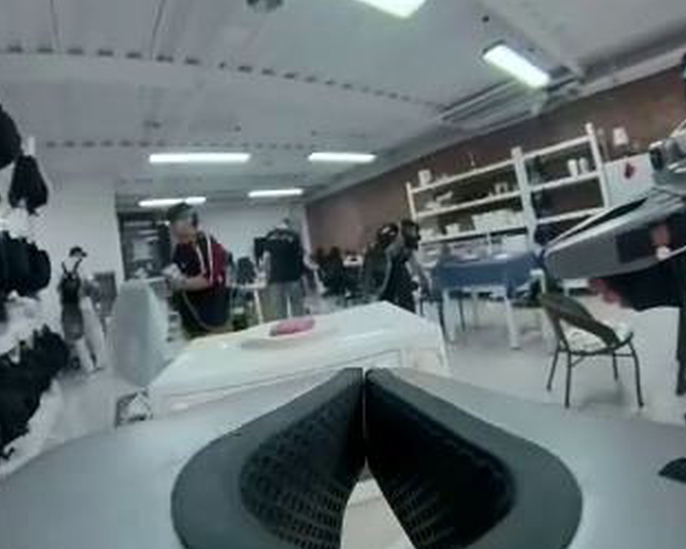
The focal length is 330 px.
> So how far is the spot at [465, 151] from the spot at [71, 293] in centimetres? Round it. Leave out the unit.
600
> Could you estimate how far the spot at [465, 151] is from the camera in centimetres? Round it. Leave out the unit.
467
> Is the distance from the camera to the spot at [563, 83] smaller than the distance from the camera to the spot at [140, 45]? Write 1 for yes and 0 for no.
0
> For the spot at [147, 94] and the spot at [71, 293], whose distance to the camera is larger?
spot at [71, 293]
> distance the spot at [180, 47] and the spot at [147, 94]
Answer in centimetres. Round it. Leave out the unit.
84
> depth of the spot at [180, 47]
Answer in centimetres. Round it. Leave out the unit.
219
